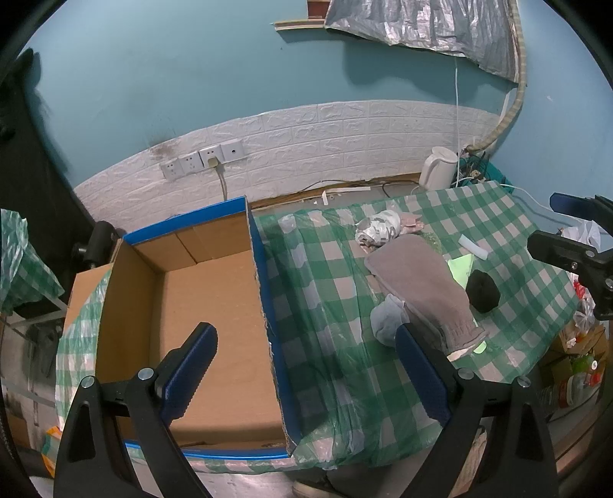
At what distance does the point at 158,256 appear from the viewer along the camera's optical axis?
0.35 meters

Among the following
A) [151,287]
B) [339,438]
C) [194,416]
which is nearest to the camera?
[339,438]

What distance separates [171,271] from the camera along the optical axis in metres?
0.38

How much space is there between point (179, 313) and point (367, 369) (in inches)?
11.49

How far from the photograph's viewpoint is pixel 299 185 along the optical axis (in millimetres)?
969

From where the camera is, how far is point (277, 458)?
0.13 metres

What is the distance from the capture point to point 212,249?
368 millimetres

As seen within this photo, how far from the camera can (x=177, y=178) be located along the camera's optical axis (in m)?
0.79

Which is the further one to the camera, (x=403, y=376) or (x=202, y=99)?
(x=202, y=99)

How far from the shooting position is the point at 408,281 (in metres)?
0.30

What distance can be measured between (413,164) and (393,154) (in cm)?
13.7

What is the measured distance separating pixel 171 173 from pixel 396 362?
36.82 inches

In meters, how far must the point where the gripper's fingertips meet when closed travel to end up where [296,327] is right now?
0.18

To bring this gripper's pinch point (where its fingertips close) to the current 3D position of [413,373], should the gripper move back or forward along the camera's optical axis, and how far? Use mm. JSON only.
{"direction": "back", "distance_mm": 46}

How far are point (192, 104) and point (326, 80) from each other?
452mm

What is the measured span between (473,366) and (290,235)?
1.152 feet

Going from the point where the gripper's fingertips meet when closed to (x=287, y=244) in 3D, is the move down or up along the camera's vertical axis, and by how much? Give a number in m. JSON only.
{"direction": "up", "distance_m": 0.057}

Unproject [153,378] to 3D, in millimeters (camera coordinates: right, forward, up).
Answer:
(-54, 63, -43)

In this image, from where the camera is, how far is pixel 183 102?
0.57 metres

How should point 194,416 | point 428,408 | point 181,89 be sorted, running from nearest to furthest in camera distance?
point 428,408
point 194,416
point 181,89

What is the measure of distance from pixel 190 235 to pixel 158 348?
0.19 meters

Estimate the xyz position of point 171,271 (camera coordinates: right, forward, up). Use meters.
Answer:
(-0.245, 0.381, -0.024)

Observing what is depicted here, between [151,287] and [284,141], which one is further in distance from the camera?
[284,141]

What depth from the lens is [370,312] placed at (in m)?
0.31

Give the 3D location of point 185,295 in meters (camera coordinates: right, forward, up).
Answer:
(-0.198, 0.351, -0.062)

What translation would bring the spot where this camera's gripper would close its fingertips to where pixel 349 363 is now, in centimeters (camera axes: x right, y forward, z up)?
(5.5, 13.1, -9.3)

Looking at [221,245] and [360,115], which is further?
[360,115]
